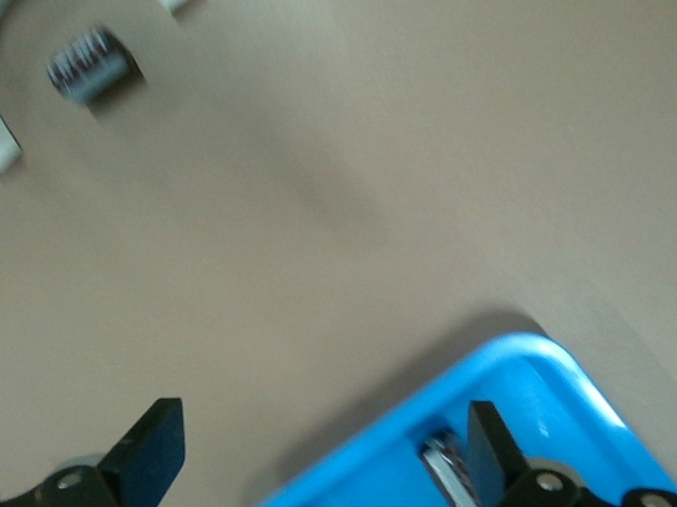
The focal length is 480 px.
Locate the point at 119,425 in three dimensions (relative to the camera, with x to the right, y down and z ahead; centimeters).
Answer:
(-16.6, 13.0, 37.2)

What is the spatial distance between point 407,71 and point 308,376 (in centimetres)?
21.9

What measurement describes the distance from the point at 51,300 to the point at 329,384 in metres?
0.217

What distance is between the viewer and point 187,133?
13.19 inches

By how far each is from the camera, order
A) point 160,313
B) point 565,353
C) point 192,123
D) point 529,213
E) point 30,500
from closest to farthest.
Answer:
1. point 30,500
2. point 565,353
3. point 529,213
4. point 192,123
5. point 160,313

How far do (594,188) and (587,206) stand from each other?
1.2 centimetres

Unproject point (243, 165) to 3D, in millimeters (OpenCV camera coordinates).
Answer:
(-65, -61, 332)

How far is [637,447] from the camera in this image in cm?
29.0

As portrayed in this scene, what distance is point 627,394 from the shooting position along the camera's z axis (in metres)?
0.317

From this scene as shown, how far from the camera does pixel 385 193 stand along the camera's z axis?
32.1cm

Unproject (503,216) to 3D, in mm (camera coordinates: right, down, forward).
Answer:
(108, -25, 313)

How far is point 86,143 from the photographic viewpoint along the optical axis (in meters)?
0.346

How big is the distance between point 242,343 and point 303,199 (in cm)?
11.2

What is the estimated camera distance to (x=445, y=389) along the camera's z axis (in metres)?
0.300

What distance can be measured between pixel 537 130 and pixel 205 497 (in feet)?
1.167

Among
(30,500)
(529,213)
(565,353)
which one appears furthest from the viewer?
(529,213)

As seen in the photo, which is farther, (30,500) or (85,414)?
(85,414)

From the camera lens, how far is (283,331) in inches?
13.55

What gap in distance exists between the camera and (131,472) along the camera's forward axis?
0.396 ft

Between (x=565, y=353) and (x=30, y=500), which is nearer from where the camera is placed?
(x=30, y=500)

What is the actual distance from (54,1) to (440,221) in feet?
1.006

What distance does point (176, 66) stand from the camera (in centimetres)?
33.0

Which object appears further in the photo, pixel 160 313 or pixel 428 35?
pixel 160 313
